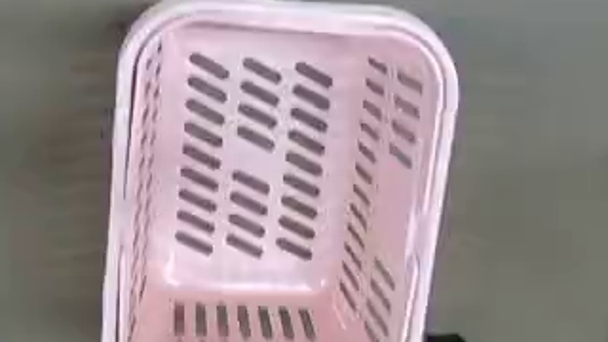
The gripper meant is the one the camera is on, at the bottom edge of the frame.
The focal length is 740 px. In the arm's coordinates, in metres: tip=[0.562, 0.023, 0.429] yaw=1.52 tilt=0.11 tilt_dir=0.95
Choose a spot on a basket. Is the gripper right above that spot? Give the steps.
Basket: at (272, 213)
Going straight down, the gripper lands at: (195, 57)
Offset right in the picture ≈ 0.060 m
Offset up in the picture ≈ -0.129 m
Picture right, in the arm's axes = (cos(yaw), sin(yaw)) = (cos(1.52), sin(1.52)) = (0.051, 0.999)
Picture up, in the arm's axes = (-sin(yaw), cos(yaw)) = (-0.999, 0.051)
Move = offset right × picture right + offset up × picture up = 0.060 × (0.051, 0.999) + (-0.129) × (-0.999, 0.051) = (0.132, 0.053) m
New position = tip + move = (0.562, 0.023) + (0.132, 0.053) = (0.694, 0.076) m
Distance to move = √(0.132² + 0.053²) = 0.142 m
Lined up (within 0.02 m)? 0.142 ≥ 0.02, so no
